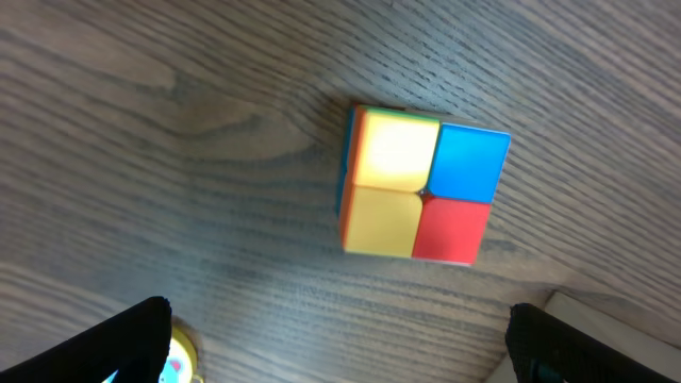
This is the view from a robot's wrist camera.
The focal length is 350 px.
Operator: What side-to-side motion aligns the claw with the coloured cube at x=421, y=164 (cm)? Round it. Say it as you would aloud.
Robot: Right three centimetres
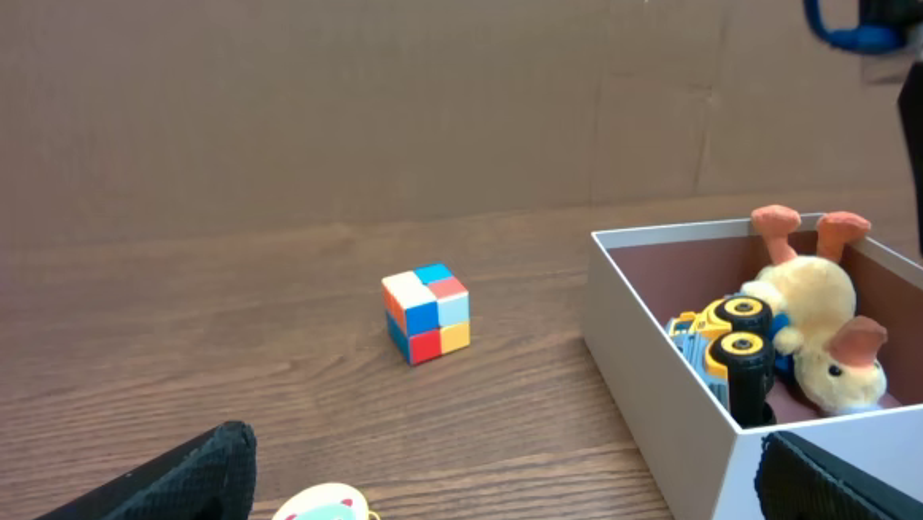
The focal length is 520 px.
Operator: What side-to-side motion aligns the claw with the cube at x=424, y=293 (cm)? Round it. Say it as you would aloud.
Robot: Left six centimetres
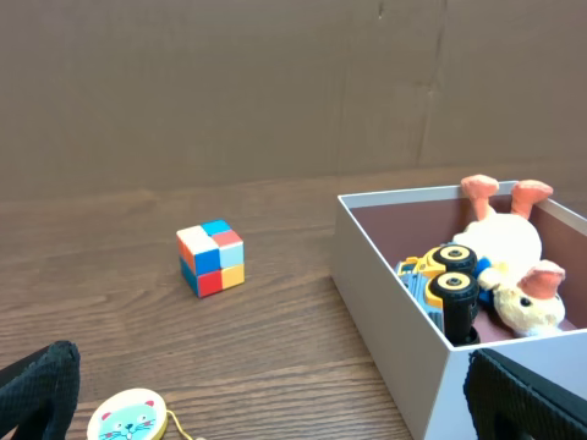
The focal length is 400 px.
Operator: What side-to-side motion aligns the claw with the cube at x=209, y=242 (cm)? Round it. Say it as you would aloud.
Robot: Left six centimetres
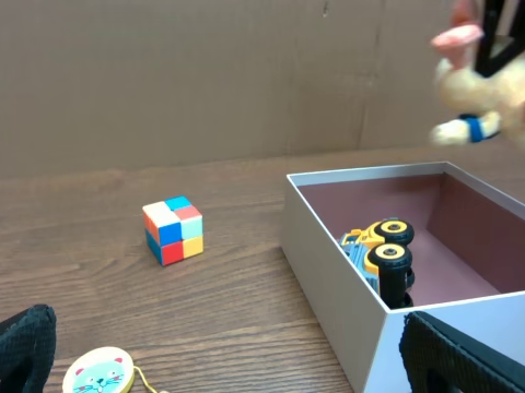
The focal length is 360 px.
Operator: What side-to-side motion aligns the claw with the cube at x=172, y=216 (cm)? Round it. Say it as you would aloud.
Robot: Left six centimetres
